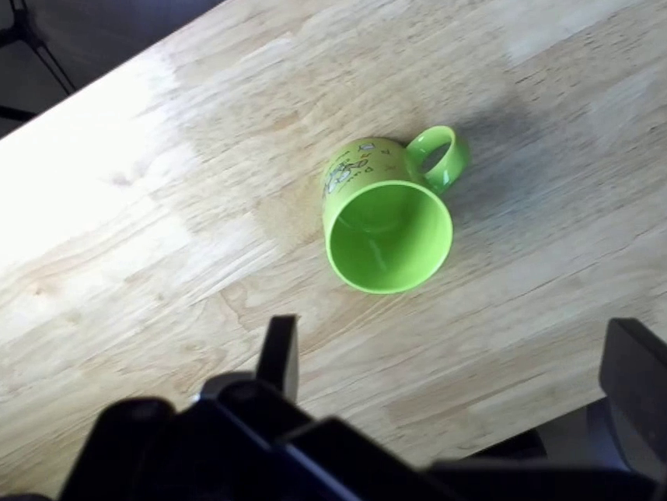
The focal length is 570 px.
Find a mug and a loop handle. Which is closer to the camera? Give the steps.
Mug: at (382, 211), depth ≈ 46.5 cm
Loop handle: at (459, 152), depth ≈ 37.6 cm
Depths: 37.6 < 46.5
Answer: loop handle
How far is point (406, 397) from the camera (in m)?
0.58
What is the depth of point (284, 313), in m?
0.52
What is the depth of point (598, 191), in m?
0.48
